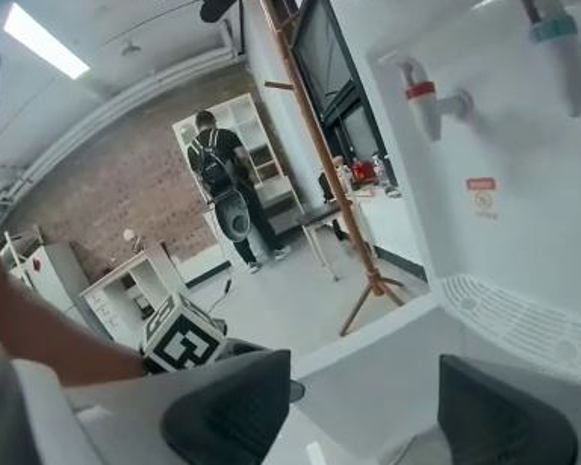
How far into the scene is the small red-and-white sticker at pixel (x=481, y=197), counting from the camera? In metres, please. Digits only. 0.170
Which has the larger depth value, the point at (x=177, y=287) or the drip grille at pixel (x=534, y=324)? point at (x=177, y=287)
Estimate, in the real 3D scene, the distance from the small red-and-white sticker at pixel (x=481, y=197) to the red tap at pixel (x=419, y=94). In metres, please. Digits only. 0.115
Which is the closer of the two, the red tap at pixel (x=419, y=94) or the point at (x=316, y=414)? red tap at pixel (x=419, y=94)
